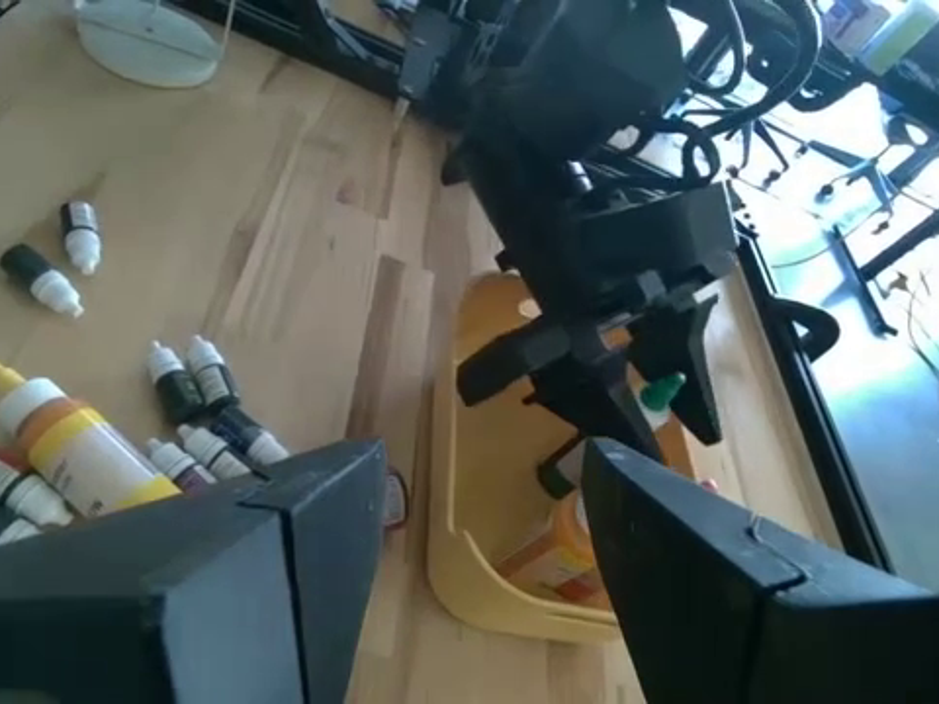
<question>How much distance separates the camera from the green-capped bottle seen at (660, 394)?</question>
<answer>35.1 centimeters</answer>
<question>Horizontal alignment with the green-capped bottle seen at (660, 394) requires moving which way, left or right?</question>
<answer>Right</answer>
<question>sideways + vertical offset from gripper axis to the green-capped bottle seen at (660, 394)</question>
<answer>11.4 centimeters right and 9.0 centimeters down</answer>
